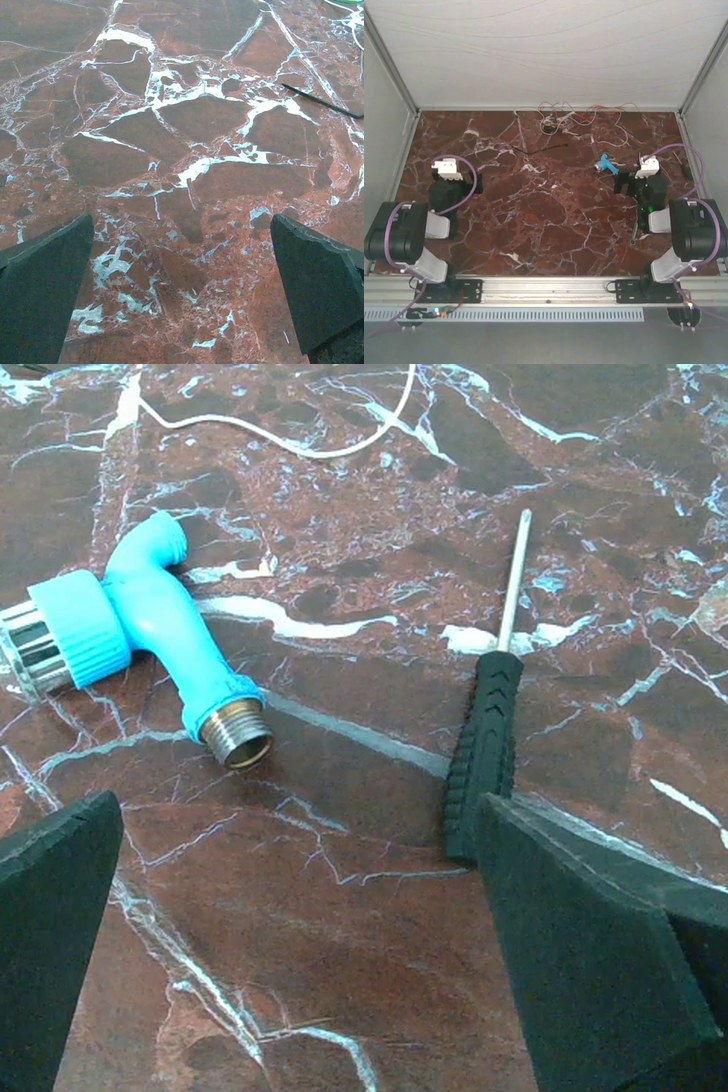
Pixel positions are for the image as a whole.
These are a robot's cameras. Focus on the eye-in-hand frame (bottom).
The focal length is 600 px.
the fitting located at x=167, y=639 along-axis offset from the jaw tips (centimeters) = 7.2
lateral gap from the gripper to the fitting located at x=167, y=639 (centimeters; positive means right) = -3.9
